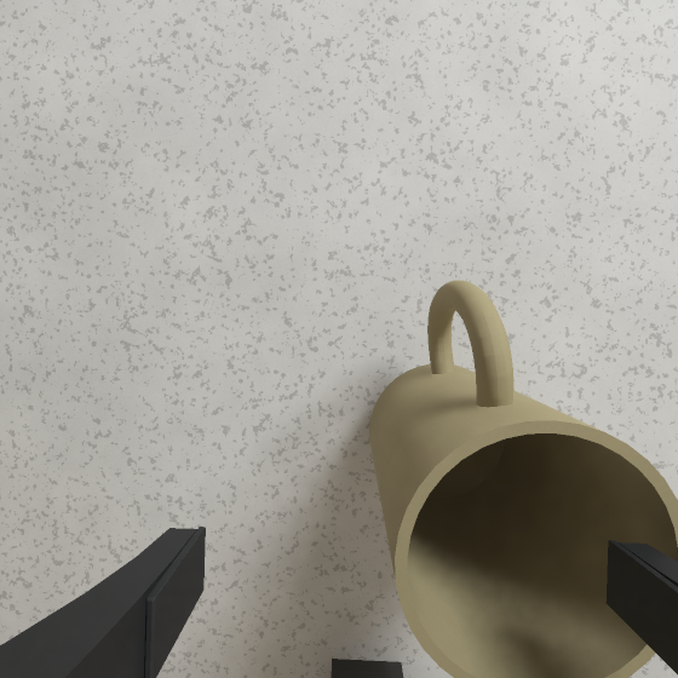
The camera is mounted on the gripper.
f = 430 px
[request] Sideways and up-down adjustment to point the claw at the surface at (254, 672)?
[reply] 60 millimetres left and 121 millimetres down
[request] Is the mug seen at (507, 512) within 38 millimetres of the gripper's line of approach?
[reply] no
[request] Estimate how far from the lens the mug seen at (507, 512) is.
[reply] 180 millimetres
[request] If the jaws kept going straight ahead, would they pass within 34 millimetres of the surface at (297, 331)?
[reply] no
[request] how far from the surface at (379, 3) are the gripper tips right now
[reply] 236 millimetres
